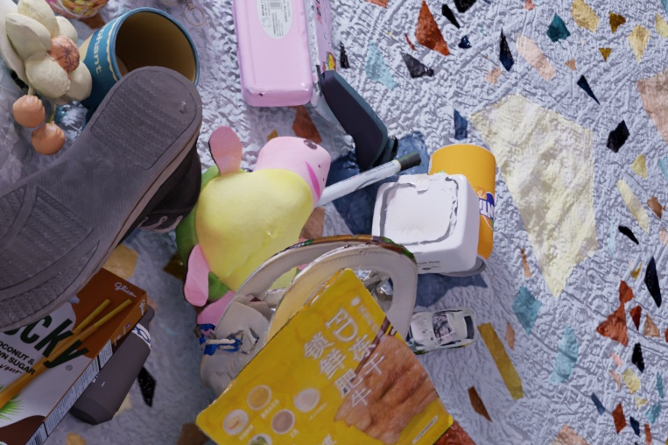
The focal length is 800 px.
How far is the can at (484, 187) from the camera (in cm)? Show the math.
Edges: (462, 143), (462, 276)
Actual span: about 15.5 cm
Span in pixels = 276 - 143 = 133 px
Distance = focal length * actual span / span in pixels = 800 * 15.5 / 133 = 93.2 cm
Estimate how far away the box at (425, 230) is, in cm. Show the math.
Edges: (371, 226), (479, 226)
Actual span: about 11.6 cm
Span in pixels = 479 - 371 = 108 px
Distance = focal length * actual span / span in pixels = 800 * 11.6 / 108 = 85.9 cm
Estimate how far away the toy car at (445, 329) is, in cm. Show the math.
Edges: (406, 339), (475, 326)
Actual span: about 8.0 cm
Span in pixels = sqrt((475 - 406)^2 + (339 - 326)^2) = 70 px
Distance = focal length * actual span / span in pixels = 800 * 8.0 / 70 = 91.4 cm
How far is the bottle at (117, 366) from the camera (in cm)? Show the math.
Edges: (154, 310), (75, 418)
Actual span: about 11.1 cm
Span in pixels = sqrt((154 - 75)^2 + (418 - 310)^2) = 134 px
Distance = focal length * actual span / span in pixels = 800 * 11.1 / 134 = 66.3 cm
